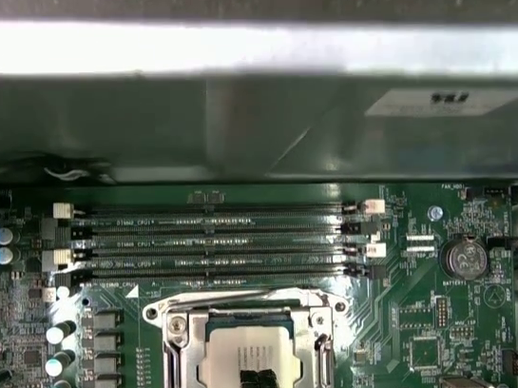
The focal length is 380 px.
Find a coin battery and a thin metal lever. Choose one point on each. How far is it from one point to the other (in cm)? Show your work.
Coin battery: at (466, 259), depth ~ 19.0 cm
Thin metal lever: at (328, 354), depth ~ 18.5 cm
Gap across the image ~ 8.6 cm
Depth gap = 19.0 - 18.5 = 0.5 cm
Straight-line distance = sqrt(gap across the image**2 + depth gap**2) = sqrt(8.6**2 + 0.5**2) = 8.6 cm
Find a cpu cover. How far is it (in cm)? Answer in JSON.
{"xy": [182, 350], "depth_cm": 18.1}
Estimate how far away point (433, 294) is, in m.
0.195
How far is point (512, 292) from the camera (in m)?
0.199
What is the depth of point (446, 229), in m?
0.196
